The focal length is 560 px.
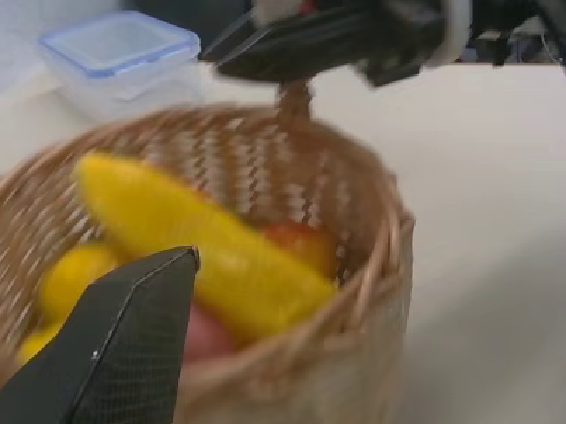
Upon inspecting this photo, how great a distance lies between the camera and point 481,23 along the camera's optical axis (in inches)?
9.79

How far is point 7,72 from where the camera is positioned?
2.722ft

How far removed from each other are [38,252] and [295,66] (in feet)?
0.56

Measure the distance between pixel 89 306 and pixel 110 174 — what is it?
204 millimetres

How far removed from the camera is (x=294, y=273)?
256 mm

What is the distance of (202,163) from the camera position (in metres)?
0.34

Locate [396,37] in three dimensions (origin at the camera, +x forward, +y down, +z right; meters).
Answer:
(0.231, -0.073, 0.048)

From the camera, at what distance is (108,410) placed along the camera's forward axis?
0.06 meters

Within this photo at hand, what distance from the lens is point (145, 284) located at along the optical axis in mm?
80

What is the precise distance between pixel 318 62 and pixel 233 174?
12.0 cm

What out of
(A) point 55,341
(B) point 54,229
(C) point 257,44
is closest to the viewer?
(A) point 55,341

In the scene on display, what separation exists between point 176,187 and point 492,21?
6.62 inches

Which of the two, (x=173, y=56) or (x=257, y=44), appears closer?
(x=257, y=44)

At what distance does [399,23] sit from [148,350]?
19.2 centimetres

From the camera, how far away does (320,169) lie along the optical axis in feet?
1.00

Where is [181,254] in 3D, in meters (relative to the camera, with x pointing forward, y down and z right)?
(0.098, 0.008, -0.017)

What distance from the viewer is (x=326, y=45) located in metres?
0.23

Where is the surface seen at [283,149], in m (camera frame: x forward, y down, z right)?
(0.318, -0.036, 0.000)

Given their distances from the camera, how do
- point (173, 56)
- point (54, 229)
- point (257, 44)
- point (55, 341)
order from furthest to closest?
point (173, 56) > point (54, 229) > point (257, 44) > point (55, 341)

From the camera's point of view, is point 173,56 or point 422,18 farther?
point 173,56

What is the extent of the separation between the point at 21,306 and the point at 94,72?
474 mm

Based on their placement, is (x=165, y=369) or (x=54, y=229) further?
(x=54, y=229)

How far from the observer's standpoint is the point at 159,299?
8.3 centimetres
